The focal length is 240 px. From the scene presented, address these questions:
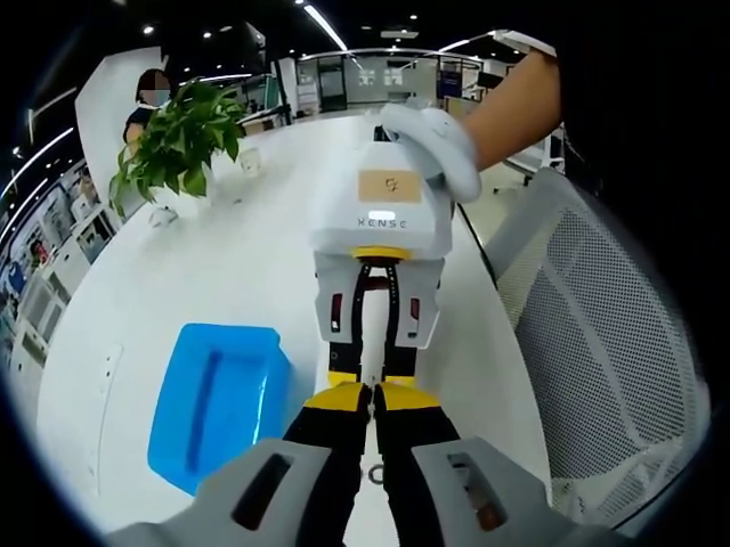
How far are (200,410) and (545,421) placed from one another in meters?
0.384

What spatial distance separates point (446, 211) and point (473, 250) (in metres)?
0.248

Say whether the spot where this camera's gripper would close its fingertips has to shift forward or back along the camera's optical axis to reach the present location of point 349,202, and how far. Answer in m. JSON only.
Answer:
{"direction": "back", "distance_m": 0.021}

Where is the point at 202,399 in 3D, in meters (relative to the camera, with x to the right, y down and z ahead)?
(-0.180, 0.135, 0.185)

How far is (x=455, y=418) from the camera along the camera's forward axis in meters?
0.178

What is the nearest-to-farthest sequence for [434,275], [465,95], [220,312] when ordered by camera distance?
[434,275] → [220,312] → [465,95]

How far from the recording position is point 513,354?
0.704 feet

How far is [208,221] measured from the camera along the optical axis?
45.8 cm

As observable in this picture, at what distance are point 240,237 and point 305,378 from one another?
304mm

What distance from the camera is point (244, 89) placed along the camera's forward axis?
3.767 meters

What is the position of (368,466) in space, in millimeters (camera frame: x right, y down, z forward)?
(-1, 160, 153)

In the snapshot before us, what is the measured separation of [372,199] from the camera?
0.094m

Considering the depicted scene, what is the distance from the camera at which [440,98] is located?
446.2cm

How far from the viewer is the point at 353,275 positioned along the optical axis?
0.157 metres

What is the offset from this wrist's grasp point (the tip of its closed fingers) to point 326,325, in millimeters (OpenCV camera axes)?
(-34, -23, 46)

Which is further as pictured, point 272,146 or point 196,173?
point 272,146

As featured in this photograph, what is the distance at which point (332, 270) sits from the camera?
0.157 metres

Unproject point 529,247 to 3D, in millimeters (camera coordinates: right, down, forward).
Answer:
(212, -34, 269)

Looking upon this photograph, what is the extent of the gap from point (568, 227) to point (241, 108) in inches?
26.56

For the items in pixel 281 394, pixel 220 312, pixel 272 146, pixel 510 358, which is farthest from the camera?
pixel 272 146

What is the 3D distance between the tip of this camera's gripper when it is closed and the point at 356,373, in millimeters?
47

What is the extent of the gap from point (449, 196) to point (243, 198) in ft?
1.825

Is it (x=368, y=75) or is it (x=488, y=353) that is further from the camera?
(x=368, y=75)

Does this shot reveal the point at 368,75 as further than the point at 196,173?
Yes

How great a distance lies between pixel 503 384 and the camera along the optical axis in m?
0.194

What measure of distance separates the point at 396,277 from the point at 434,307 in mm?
33

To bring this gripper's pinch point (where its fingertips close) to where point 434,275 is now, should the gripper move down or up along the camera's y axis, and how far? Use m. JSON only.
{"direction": "up", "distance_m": 0.058}
